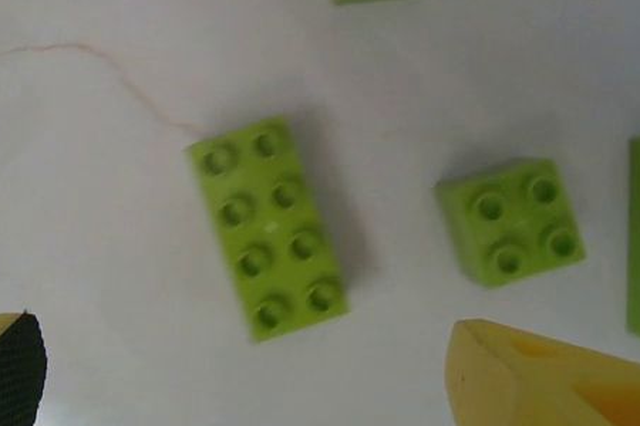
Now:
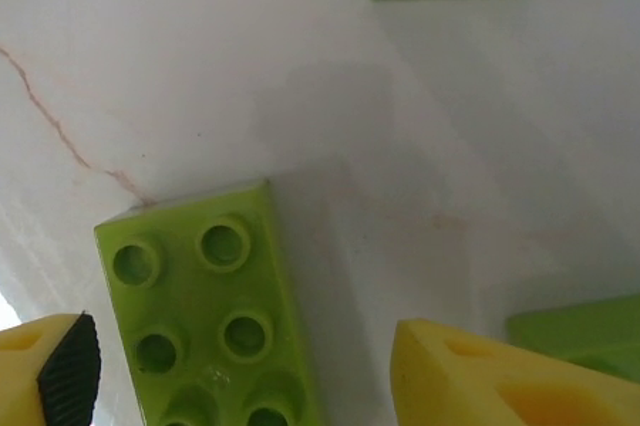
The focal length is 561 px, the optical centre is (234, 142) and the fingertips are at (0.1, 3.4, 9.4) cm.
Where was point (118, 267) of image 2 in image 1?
[205, 166]
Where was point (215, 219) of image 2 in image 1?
[260, 131]
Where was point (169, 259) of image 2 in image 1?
[236, 157]
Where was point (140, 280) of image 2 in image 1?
[220, 171]
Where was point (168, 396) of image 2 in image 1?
[242, 239]
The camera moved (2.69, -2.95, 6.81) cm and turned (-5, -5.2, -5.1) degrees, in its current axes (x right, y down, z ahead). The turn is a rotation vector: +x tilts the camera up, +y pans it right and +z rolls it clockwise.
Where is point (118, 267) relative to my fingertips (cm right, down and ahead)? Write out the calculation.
In image 1: (205, 166)
Lens distortion: small
Without the rotation = (205, 166) rotated by (5, 5.2, 5.1) degrees = (256, 117)
Parallax in y = 117 − 267 = -150 px
Pixels from centre = 117 − 142 = -25 px
Depth = (focal length × move down − pixels from centre × move ahead) / parallax = (561 × (-2.95) − (-25) × 6.81) / (-150) = (-1654.95 − (-170.25)) / (-150) = -1484.7 / (-150) = 9.9 cm
Right of the camera = (x − centre x) × depth / focal length = (118 − 234) × 9.9 / 561 = -2.0 cm
Down from the camera = (y − centre y) × depth / focal length = (267 − 142) × 9.9 / 561 = 2.2 cm
From the fingertips = (right, down, depth) − fingertips = (-2.0, 2.2, 9.9) − (0.1, 3.4, 9.4) = (-2.1, -1.2, 0.5) cm
Between the fingers? maybe
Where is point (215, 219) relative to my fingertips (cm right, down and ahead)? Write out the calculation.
In image 1: (260, 131)
Lens distortion: small
Without the rotation = (260, 131) rotated by (5, 5.2, 5.1) degrees = (315, 86)
Parallax in y = 86 − 219 = -133 px
Pixels from centre = 86 − 142 = -56 px
Depth = (focal length × move down − pixels from centre × move ahead) / parallax = (561 × (-2.95) − (-56) × 6.81) / (-133) = (-1654.95 − (-381.36)) / (-133) = -1273.59 / (-133) = 9.6 cm
Right of the camera = (x − centre x) × depth / focal length = (215 − 234) × 9.6 / 561 = -0.3 cm
Down from the camera = (y − centre y) × depth / focal length = (219 − 142) × 9.6 / 561 = 1.3 cm
From the fingertips = (right, down, depth) − fingertips = (-0.3, 1.3, 9.6) − (0.1, 3.4, 9.4) = (-0.4, -2.1, 0.2) cm
Between the fingers? maybe
